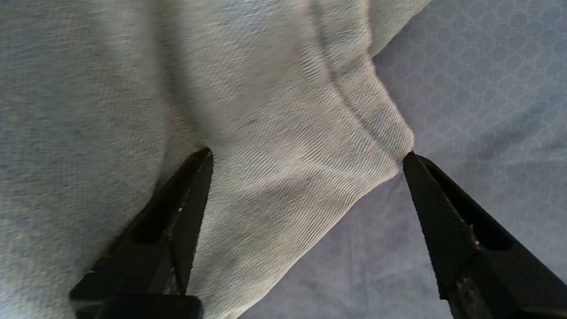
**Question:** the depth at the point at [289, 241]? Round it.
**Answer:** 5in

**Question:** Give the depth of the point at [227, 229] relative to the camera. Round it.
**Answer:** 5in

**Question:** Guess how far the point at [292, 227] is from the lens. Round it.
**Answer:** 5in

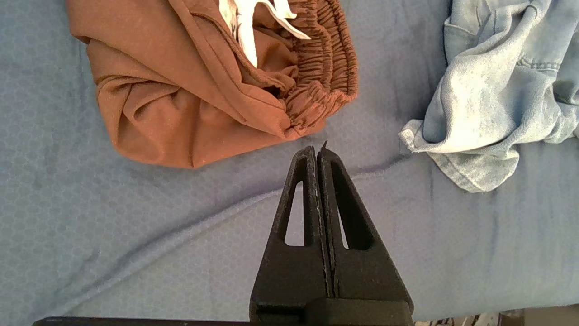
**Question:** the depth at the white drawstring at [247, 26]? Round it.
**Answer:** 9in

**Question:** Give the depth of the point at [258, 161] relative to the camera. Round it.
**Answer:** 12in

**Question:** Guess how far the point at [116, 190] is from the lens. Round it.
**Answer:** 10in

